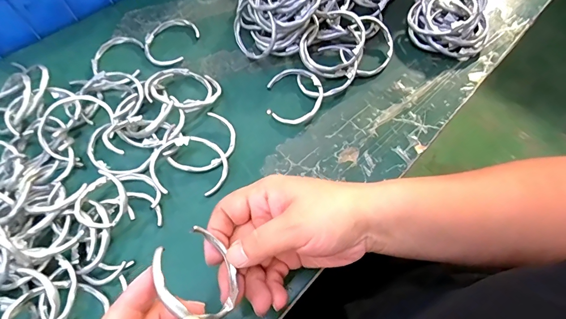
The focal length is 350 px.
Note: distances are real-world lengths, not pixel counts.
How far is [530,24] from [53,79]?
53.7 centimetres

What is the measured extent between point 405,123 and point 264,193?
0.578 ft

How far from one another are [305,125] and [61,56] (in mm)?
294

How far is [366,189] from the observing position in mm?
246

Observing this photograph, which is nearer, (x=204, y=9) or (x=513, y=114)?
(x=204, y=9)

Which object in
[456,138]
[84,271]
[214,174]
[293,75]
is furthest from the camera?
[456,138]

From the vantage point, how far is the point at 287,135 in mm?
342

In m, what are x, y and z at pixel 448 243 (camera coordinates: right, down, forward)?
(0.122, 0.062, 0.257)

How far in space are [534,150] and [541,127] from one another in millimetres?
102

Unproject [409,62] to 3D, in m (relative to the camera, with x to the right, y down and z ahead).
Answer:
(0.136, -0.105, 0.377)

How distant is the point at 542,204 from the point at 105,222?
332 millimetres

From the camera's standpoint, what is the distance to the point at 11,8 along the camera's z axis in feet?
1.21

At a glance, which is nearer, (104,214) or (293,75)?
(104,214)

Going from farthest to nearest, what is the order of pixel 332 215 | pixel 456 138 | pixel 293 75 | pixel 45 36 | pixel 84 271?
pixel 456 138 > pixel 45 36 > pixel 293 75 > pixel 84 271 > pixel 332 215

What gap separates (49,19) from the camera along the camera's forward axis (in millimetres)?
402

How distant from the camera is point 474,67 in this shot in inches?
14.56

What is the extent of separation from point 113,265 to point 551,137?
134.8 cm

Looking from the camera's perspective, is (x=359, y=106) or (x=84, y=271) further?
(x=359, y=106)

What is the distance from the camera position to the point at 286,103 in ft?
1.17

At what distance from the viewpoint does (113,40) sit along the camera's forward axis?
1.301ft

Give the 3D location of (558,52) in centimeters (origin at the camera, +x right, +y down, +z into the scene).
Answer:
(100.4, -39.0, 127.3)

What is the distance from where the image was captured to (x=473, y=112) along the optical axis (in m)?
1.18

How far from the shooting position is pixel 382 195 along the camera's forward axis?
9.58 inches
